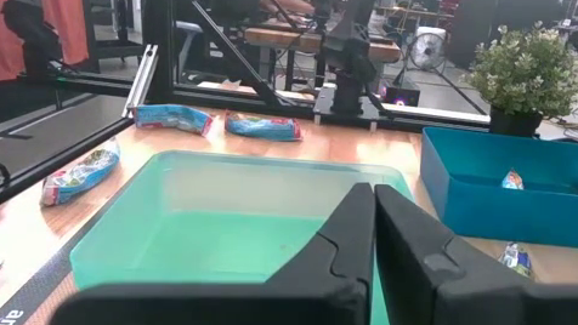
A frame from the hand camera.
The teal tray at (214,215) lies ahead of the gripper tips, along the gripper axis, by 27.6 cm.
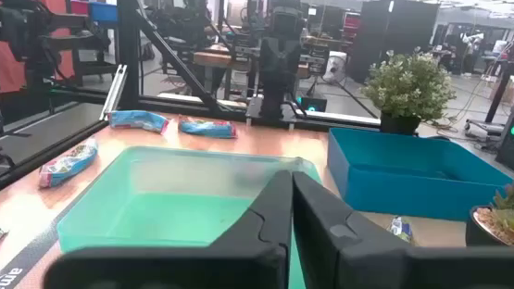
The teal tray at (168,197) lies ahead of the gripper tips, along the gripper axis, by 27.0 cm.
